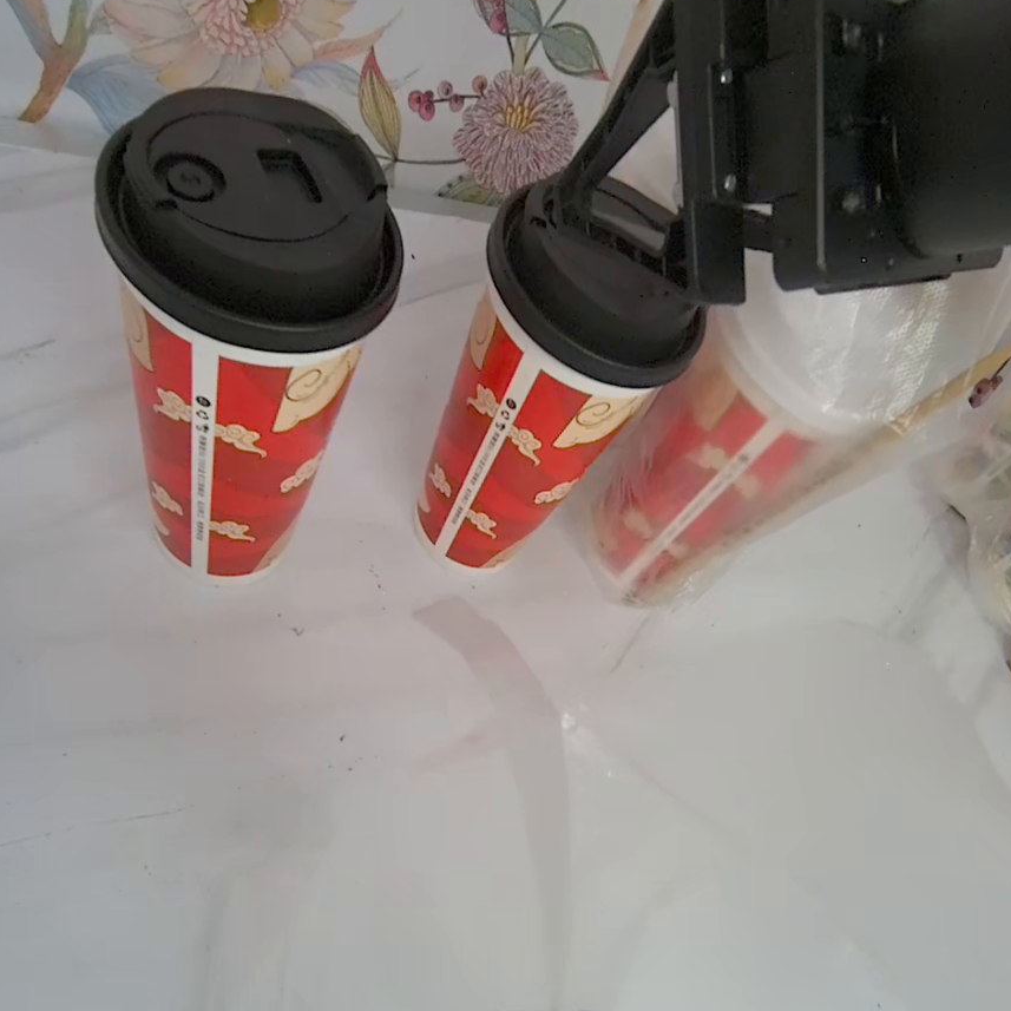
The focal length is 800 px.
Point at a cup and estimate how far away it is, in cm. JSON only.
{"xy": [251, 237], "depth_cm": 21.9}
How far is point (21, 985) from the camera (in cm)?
27.5
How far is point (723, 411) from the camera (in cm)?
32.7
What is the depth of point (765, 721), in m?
0.460
